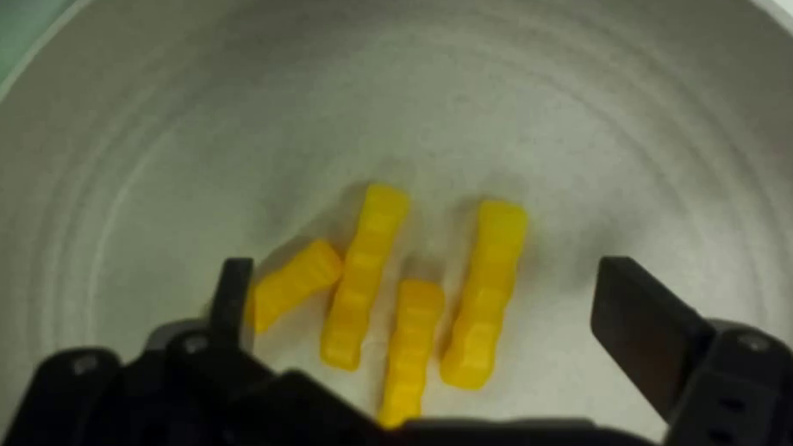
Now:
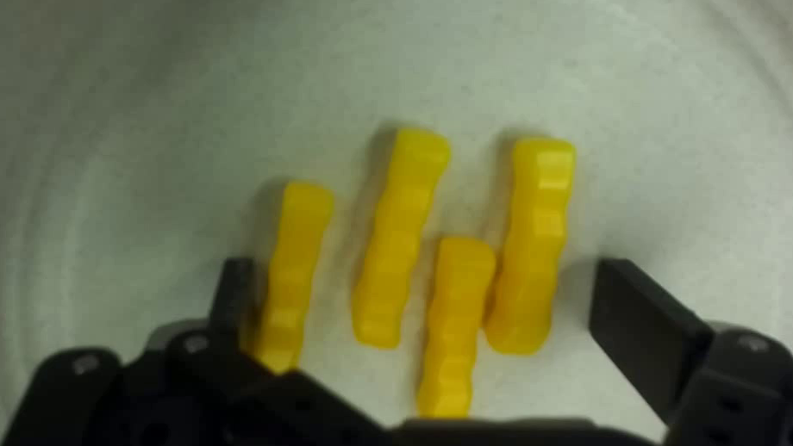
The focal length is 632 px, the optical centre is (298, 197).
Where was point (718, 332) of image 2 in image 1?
on the gripper
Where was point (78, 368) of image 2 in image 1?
on the gripper
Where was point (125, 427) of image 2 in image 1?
on the gripper
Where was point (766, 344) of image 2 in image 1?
on the gripper
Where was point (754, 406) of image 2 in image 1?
on the gripper
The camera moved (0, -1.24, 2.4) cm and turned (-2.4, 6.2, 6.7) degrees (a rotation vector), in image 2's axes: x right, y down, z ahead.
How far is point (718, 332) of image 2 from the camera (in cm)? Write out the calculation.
Same point in image 1: it moves with the camera, so can't triangulate
Estimated depth ≈ 11.9 cm
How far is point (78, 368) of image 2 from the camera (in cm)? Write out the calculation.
Same point in image 1: it moves with the camera, so can't triangulate
Estimated depth ≈ 10.6 cm
